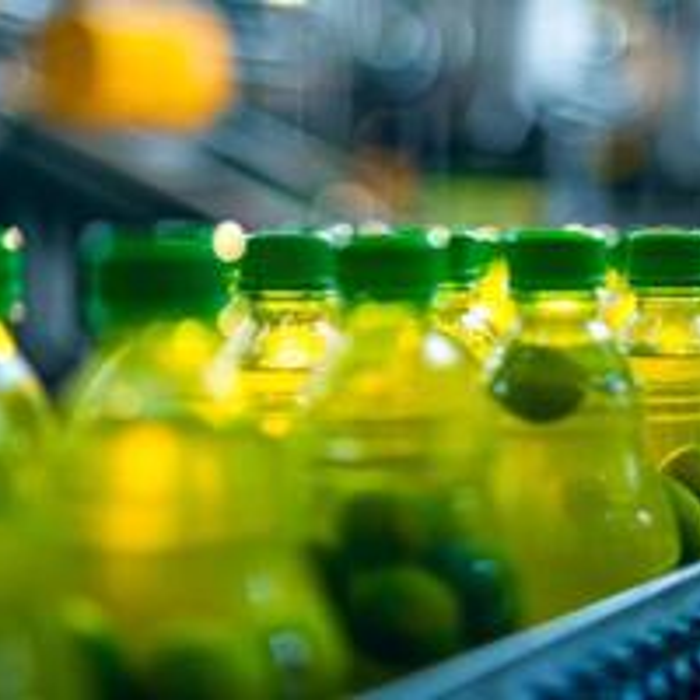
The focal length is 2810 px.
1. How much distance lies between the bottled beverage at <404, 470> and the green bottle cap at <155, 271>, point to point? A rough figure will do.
They're about 14 centimetres apart.
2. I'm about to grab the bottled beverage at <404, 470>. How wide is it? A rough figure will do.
The bottled beverage at <404, 470>: about 6 centimetres.
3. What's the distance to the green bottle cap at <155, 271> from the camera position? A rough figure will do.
Around 84 centimetres.
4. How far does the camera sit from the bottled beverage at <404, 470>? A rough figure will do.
95 centimetres from the camera.
